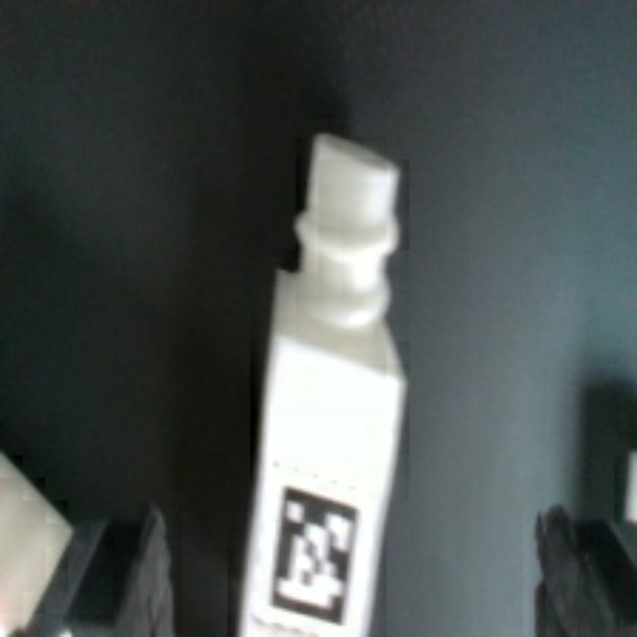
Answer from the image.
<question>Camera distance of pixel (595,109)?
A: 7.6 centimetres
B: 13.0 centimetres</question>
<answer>B</answer>
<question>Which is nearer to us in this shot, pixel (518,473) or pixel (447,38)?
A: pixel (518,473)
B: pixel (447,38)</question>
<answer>B</answer>
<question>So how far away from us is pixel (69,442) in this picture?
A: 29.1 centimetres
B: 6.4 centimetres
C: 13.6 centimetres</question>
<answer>C</answer>
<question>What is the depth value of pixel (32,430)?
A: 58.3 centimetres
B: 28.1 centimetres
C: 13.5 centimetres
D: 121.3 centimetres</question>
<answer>C</answer>
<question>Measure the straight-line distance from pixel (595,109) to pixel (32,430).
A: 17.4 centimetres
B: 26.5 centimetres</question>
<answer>A</answer>
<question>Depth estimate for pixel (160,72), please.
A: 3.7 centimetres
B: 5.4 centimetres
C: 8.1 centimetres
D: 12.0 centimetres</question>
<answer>D</answer>
